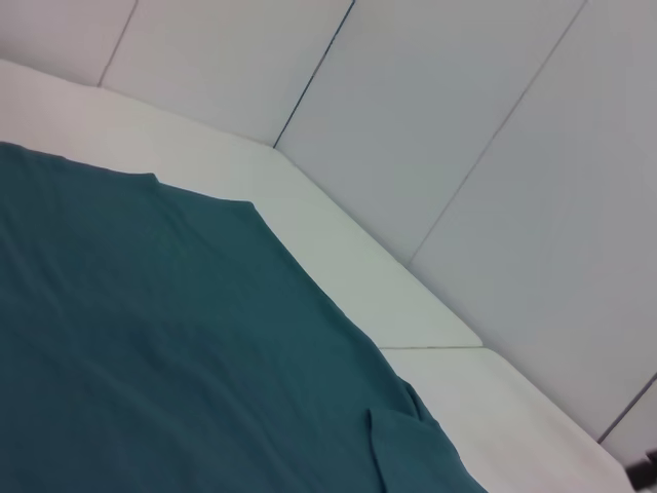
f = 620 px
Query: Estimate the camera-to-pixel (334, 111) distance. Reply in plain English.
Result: 119.4 cm or so.
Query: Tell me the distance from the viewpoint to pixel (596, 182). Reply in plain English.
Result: Looks like 89.0 cm.
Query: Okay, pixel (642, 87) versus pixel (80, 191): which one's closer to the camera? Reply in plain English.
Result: Closer: pixel (80, 191)
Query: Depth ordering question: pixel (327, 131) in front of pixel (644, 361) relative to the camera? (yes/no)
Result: no
